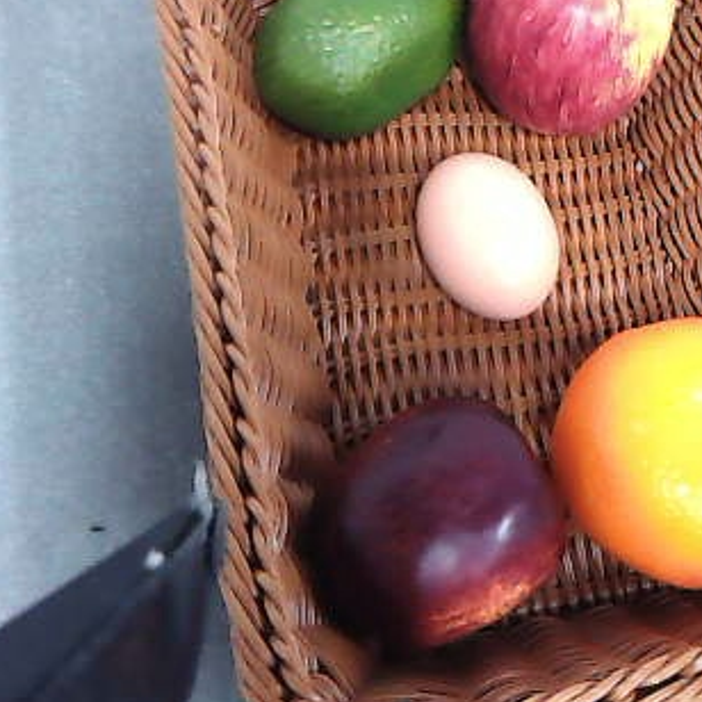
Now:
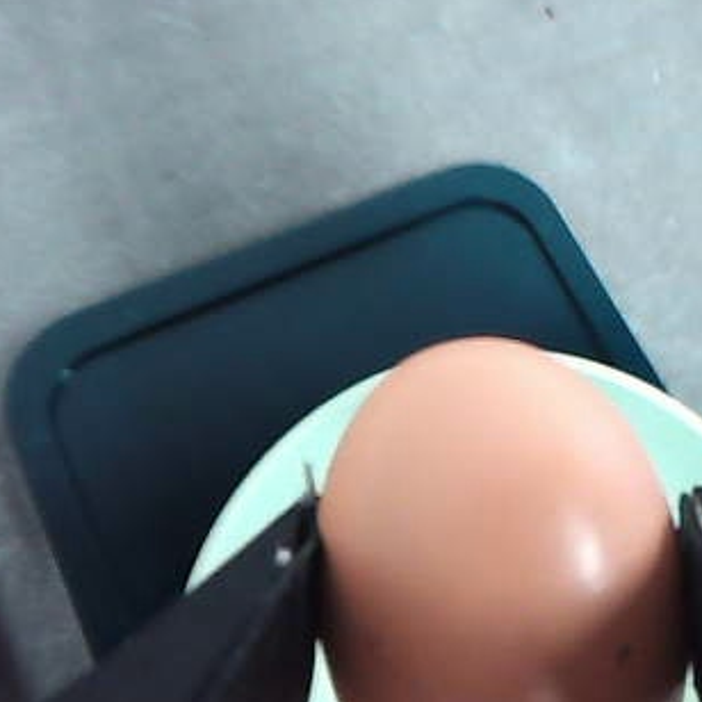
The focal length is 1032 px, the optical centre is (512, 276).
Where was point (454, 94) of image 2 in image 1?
out of view
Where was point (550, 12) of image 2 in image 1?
out of view
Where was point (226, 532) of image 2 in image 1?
out of view
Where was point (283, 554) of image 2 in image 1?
on the gripper
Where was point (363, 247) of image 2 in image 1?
out of view
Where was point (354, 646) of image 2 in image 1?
on the gripper
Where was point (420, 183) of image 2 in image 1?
out of view
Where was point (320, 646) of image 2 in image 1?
on the gripper
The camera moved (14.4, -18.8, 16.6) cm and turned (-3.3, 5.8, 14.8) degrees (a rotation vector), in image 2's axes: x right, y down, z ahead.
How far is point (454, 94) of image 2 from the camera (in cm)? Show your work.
Same point in image 1: out of view, so can't triangulate
Depth by eye ≈ 34.3 cm
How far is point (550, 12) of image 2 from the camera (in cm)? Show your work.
Same point in image 1: out of view, so can't triangulate
Depth by eye ≈ 36.3 cm
